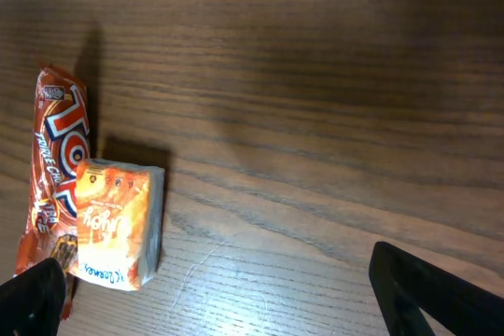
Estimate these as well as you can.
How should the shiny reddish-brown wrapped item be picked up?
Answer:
Grip it gently across its narrow width so the wrapper and its contents aren't crushed.
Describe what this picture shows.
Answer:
A shiny reddish-brown wrapped item and a small orange and white item with printed lettering lie together, with dark gripper fingers at the lower corners.
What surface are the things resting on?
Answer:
A brown wood-grain surface
Along the gripper's pointing direction, how far is the fingertip plane from the packet at pixel <115, 224>?
Answer:
2.8 in
sideways move needed to align with the packet at pixel <115, 224>?
Answer:
Left: 2.1 in
